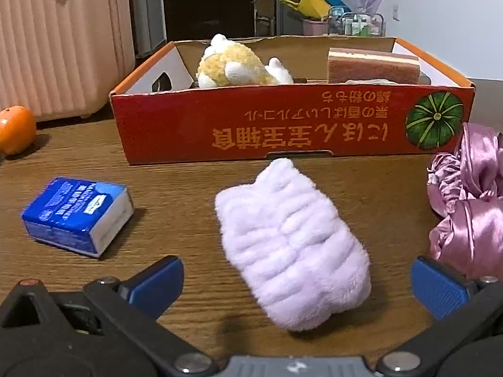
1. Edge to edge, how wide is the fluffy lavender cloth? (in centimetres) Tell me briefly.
Measured across, the fluffy lavender cloth comes to 5.4 cm.
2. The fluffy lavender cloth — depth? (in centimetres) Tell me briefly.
The distance between the lens and the fluffy lavender cloth is 16.2 cm.
